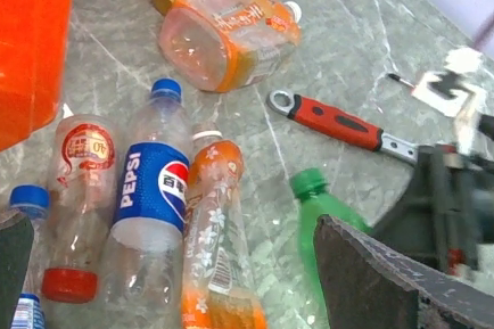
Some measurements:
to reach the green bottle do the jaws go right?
Yes.
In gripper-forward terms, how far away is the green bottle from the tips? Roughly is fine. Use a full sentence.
Depth-wise, along the approach, the green bottle lies in front of the fingers by 19 cm.
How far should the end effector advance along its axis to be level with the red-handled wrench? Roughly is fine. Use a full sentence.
The gripper's remaining advance to be level with the red-handled wrench is 31 cm.
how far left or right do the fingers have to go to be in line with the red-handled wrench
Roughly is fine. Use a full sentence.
The left-right offset of the red-handled wrench with respect to the end effector is 15 cm to the right.
